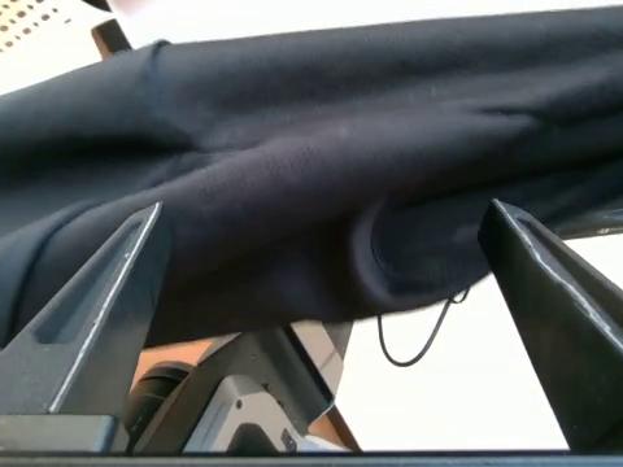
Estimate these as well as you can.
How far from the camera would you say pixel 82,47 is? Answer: 1.018 metres.
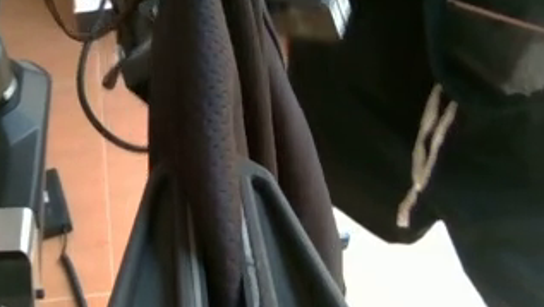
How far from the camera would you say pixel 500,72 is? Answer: 0.535 metres.
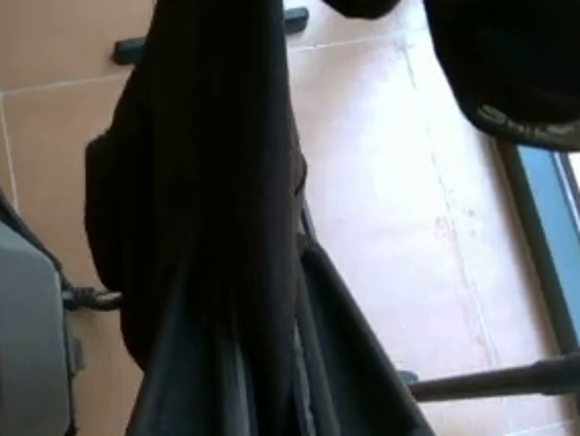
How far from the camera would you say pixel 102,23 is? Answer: 1.283 metres.
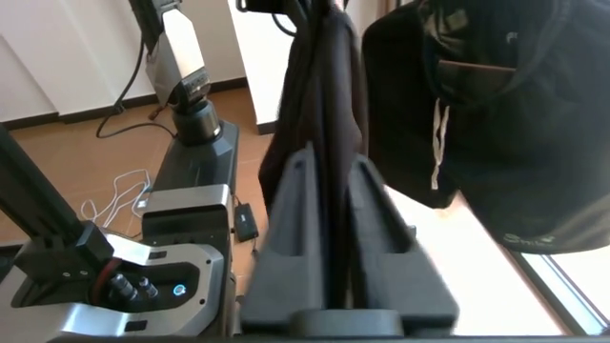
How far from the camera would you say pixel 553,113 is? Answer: 0.443 metres.
